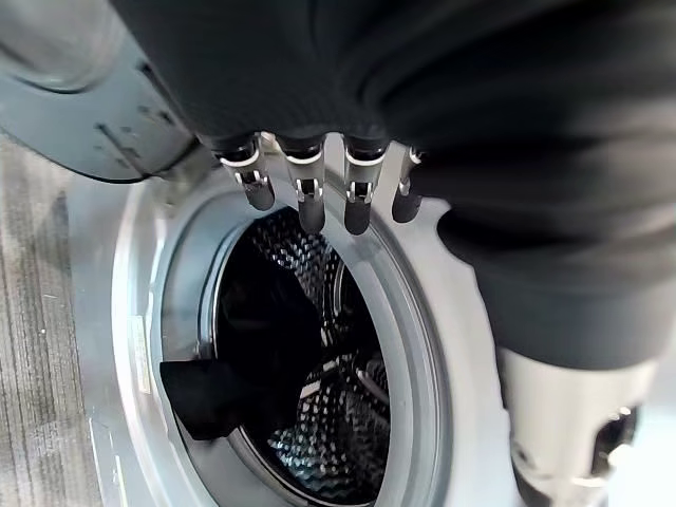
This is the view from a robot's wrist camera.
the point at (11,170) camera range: 480 mm.
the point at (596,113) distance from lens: 52 mm.
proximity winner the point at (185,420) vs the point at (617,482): The point at (617,482).
